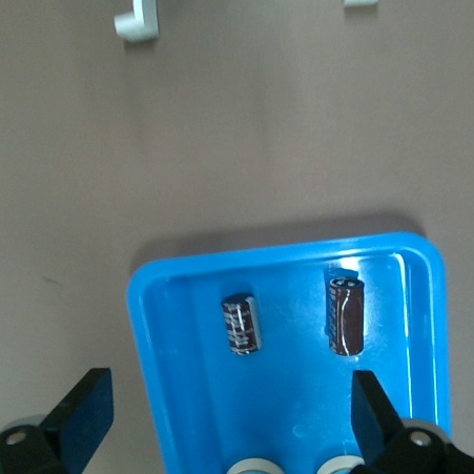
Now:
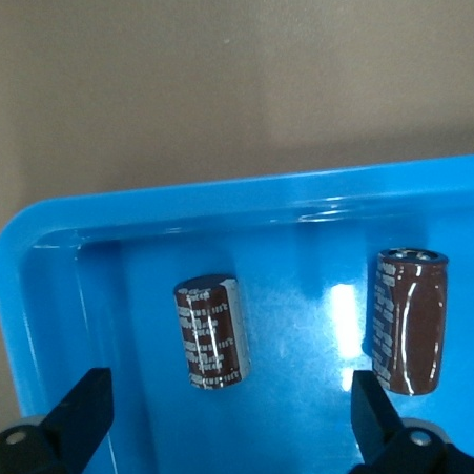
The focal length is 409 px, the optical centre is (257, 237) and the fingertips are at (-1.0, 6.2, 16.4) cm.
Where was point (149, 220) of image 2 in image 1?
[208, 270]
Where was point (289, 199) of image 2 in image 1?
[280, 259]
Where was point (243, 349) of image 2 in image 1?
[258, 333]
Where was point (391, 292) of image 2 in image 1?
[334, 303]
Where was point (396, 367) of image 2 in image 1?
[339, 341]
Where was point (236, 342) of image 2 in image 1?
[255, 330]
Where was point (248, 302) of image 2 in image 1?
[260, 307]
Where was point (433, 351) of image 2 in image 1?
[358, 333]
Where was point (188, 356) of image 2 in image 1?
[229, 338]
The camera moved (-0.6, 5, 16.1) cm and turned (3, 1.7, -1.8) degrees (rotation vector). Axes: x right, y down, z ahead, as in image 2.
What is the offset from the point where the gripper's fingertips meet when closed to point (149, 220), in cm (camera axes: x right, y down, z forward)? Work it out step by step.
Same point in image 1: (208, 270)
Lens distortion: small
Without the rotation = (208, 270) rotated by (-3, -1.7, 1.8) degrees = (194, 290)
Disparity in y = 290 - 220 = 70 px
Pixels from centre = 290 - 237 = 53 px
Depth = (focal length · move down - pixels from centre · move ahead) / disparity = (409 · 5 - 53 · 16.1) / 70 = (2045 - 853.3) / 70 = 1191.7 / 70 = 17.0 cm
Right of the camera = (x - centre x) · depth / focal length = (149 - 257) · 17.0 / 409 = -4.5 cm
Down from the camera = (y - centre y) · depth / focal length = (220 - 237) · 17.0 / 409 = -0.7 cm
From the fingertips = (right, down, depth) - fingertips = (-4.5, -0.7, 17.0) - (-1.0, 6.2, 16.4) = (-3.5, -6.9, 0.6) cm
Between the fingers? no
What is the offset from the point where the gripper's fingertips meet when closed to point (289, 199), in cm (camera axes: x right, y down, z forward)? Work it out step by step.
Same point in image 1: (280, 259)
Lens distortion: small
Without the rotation = (280, 259) rotated by (-3, -1.7, 1.8) degrees = (267, 281)
Disparity in y = 281 - 199 = 82 px
Pixels from centre = 281 - 237 = 44 px
Depth = (focal length · move down - pixels from centre · move ahead) / disparity = (409 · 5 - 44 · 16.1) / 82 = (2045 - 708.4) / 82 = 1336.6 / 82 = 16.3 cm
Right of the camera = (x - centre x) · depth / focal length = (289 - 257) · 16.3 / 409 = 1.3 cm
Down from the camera = (y - centre y) · depth / focal length = (199 - 237) · 16.3 / 409 = -1.5 cm
From the fingertips = (right, down, depth) - fingertips = (1.3, -1.5, 16.3) - (-1.0, 6.2, 16.4) = (2.3, -7.7, -0.1) cm
Between the fingers? no
